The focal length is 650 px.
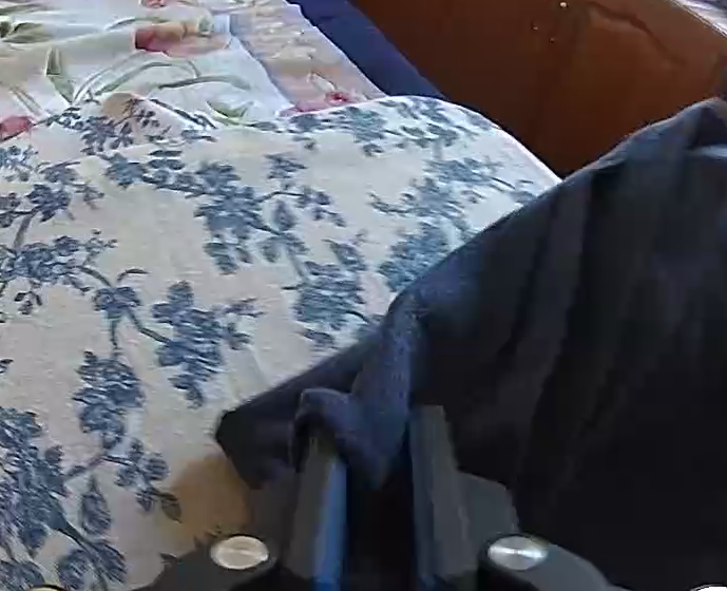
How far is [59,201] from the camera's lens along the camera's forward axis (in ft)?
0.838

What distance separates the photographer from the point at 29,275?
22.5cm

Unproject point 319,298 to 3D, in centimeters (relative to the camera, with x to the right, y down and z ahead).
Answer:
(-1.7, 0.1, 25.6)

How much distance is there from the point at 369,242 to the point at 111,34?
2.617 ft

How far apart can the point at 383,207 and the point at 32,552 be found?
0.704 ft

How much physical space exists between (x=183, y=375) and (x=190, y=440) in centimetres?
2.6

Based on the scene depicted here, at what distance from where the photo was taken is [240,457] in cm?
19.6

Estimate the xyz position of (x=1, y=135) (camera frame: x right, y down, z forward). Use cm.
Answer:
(-42.6, -18.3, 66.5)

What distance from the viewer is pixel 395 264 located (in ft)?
0.926

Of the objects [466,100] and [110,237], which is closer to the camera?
[110,237]

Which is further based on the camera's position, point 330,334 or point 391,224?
point 391,224

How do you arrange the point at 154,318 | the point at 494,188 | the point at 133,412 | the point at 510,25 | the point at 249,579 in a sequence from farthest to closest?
the point at 510,25 > the point at 494,188 > the point at 154,318 > the point at 133,412 > the point at 249,579

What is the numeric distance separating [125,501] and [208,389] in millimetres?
50

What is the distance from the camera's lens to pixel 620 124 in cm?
122.4

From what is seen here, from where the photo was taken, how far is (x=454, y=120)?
38.4 cm

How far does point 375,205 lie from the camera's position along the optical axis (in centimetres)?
30.7

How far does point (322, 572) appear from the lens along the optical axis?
0.077 meters

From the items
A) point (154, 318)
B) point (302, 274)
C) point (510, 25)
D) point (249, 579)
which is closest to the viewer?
point (249, 579)

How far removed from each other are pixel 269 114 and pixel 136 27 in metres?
0.307

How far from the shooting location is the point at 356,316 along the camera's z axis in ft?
0.838

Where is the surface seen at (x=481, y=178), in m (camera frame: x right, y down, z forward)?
(0.064, -0.063, 0.348)

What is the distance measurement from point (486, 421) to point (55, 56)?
88.2 centimetres

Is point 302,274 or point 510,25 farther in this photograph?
point 510,25
